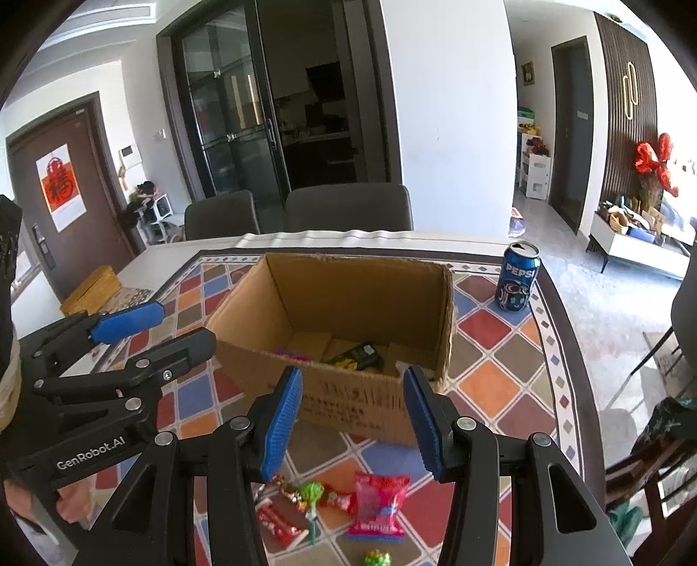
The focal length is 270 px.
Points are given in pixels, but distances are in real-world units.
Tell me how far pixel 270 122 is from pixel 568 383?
1.745m

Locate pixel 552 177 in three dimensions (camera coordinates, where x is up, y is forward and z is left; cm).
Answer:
(148.9, 233.3, -243.0)

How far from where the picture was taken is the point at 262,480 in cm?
6.1

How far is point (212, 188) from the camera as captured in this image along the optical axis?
1705 mm

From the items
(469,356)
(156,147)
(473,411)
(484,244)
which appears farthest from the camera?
(156,147)

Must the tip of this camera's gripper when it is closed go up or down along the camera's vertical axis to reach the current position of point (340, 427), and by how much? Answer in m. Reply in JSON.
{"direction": "down", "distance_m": 0.108}

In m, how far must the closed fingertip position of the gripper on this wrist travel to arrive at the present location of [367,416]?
0.124

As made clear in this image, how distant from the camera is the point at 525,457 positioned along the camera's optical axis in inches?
2.38

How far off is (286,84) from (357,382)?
390.1cm

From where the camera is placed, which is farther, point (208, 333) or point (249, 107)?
point (249, 107)

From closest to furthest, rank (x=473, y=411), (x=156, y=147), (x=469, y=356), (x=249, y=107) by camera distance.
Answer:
(x=473, y=411), (x=469, y=356), (x=249, y=107), (x=156, y=147)

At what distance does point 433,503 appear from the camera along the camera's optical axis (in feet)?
0.693

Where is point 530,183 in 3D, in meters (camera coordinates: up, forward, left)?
(1.449, 2.581, -2.226)

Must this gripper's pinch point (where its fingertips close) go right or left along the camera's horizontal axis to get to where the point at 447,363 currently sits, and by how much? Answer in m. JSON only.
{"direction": "right", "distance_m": 0.067}

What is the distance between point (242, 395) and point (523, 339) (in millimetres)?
431

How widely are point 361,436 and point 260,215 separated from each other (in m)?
1.817

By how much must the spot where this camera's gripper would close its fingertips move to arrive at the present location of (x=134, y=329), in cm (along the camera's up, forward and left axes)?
(1.7, 0.8, 14.8)

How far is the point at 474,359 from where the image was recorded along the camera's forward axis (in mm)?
347

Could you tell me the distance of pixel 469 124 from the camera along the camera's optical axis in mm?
982

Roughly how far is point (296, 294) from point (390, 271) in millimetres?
142

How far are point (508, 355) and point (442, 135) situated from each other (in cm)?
114.5

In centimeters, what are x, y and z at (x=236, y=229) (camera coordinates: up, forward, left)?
(25.9, 90.2, 42.6)

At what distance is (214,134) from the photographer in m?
1.437

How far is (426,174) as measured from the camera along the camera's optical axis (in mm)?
1214

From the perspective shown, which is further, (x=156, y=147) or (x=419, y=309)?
(x=156, y=147)

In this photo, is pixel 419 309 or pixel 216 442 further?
pixel 419 309

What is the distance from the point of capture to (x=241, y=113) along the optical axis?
1312 millimetres
